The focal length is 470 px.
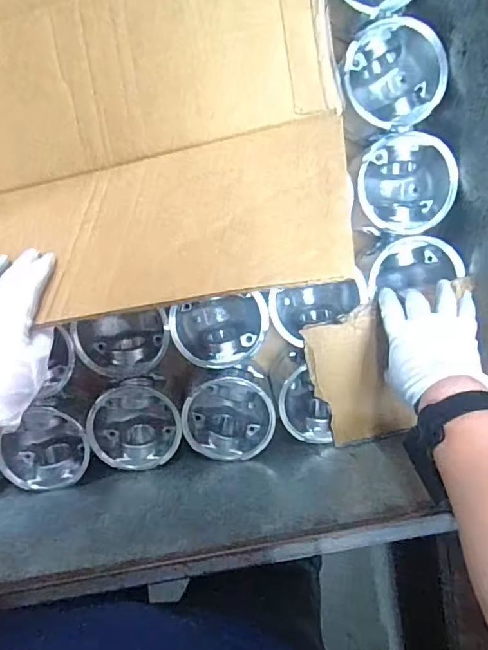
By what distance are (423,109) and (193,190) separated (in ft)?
1.00

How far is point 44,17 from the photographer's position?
46.3 cm

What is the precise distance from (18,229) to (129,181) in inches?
4.72

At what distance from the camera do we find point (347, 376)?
0.57m

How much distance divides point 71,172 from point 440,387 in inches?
16.08

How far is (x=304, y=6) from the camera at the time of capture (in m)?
0.40

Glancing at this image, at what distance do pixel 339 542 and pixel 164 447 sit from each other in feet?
0.87

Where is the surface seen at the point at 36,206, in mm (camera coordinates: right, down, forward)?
(-206, -117, 469)

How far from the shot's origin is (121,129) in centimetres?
46.2

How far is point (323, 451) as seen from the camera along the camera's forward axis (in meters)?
0.59

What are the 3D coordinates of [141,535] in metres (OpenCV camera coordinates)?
(-0.105, 0.215, 0.483)

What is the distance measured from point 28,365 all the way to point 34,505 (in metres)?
0.32

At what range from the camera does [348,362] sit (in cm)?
56.8

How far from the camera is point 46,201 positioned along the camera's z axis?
1.535 ft

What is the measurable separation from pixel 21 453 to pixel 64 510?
0.12 metres

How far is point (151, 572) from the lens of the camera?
44.0 cm

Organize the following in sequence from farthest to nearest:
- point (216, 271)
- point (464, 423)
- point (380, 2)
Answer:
1. point (380, 2)
2. point (464, 423)
3. point (216, 271)

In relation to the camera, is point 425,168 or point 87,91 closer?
point 87,91

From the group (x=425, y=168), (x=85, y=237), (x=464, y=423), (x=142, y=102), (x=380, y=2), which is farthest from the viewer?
(x=425, y=168)

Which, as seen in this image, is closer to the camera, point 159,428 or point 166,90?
point 166,90

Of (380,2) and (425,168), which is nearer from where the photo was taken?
(380,2)

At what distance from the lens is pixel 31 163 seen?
0.49 meters

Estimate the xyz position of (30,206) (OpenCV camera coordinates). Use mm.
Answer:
(-213, -118, 473)
